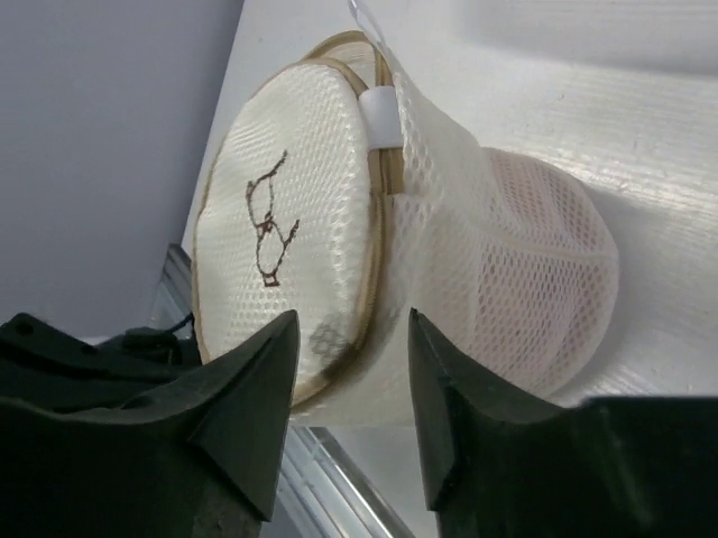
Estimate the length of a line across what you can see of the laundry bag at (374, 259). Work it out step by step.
Actual size ≈ 21.3 cm
Edges: (218, 151), (558, 386)
Size in the image = sqrt((558 - 218)^2 + (386 - 151)^2) = 413 px
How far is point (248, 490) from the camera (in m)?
0.092
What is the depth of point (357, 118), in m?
0.148
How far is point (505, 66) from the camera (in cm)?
30.4
